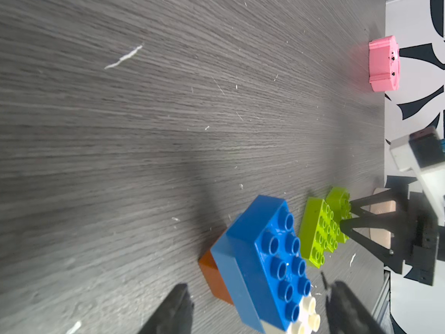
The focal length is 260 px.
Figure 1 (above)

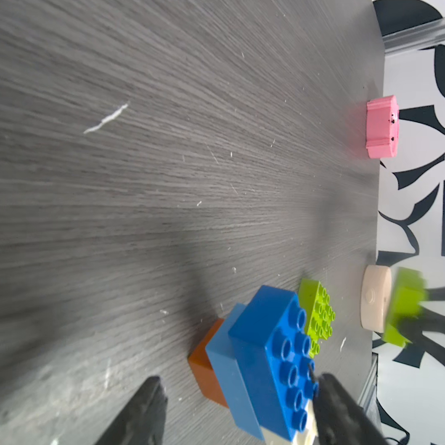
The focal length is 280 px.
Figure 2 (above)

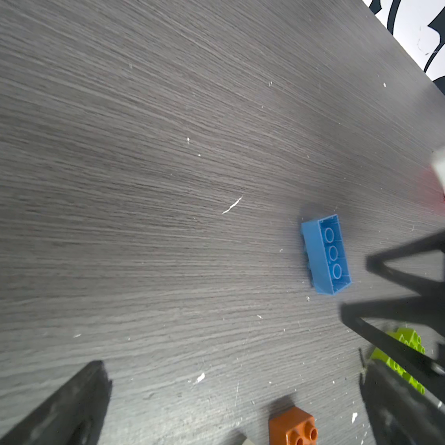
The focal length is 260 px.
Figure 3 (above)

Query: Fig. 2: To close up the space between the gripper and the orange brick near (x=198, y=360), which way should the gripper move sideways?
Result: left
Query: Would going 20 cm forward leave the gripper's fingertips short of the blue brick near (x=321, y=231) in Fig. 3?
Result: no
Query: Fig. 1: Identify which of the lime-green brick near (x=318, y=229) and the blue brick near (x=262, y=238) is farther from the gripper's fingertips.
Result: the lime-green brick
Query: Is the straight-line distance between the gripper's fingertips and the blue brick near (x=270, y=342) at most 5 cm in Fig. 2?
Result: yes
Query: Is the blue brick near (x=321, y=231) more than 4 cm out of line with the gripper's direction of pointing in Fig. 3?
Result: yes
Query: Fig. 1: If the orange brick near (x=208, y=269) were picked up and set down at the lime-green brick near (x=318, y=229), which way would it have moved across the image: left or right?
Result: right
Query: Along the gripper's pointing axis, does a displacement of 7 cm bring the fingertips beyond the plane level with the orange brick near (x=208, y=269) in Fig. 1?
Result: yes
